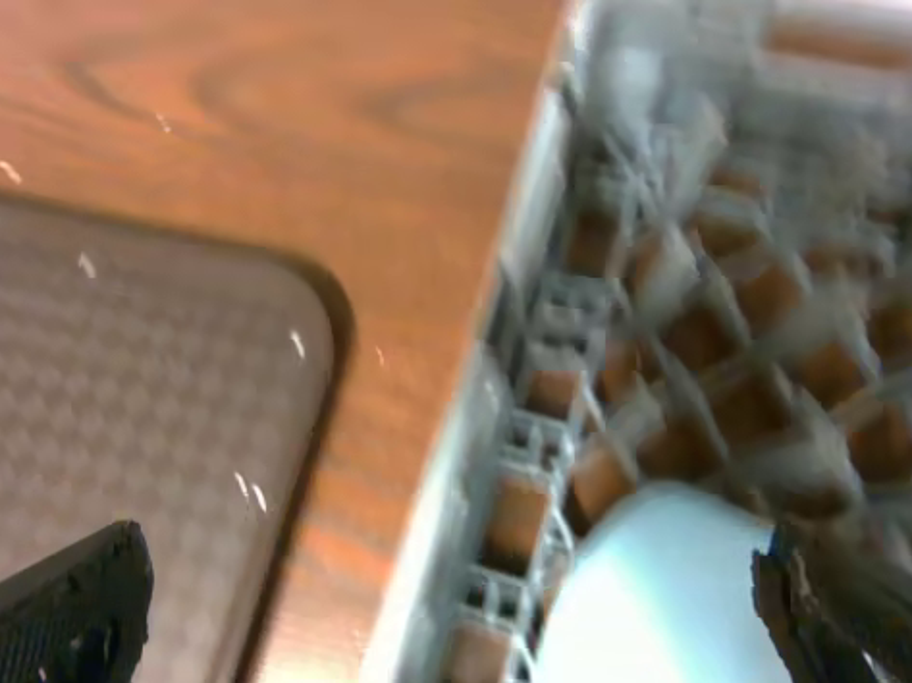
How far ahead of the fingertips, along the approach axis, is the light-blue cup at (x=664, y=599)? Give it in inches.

1.8in.

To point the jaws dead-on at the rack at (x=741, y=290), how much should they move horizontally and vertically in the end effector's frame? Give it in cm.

13.3cm right and 2.4cm down.

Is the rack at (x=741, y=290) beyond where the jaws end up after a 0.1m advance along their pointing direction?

Yes.

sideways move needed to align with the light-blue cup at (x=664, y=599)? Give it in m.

0.055m right.

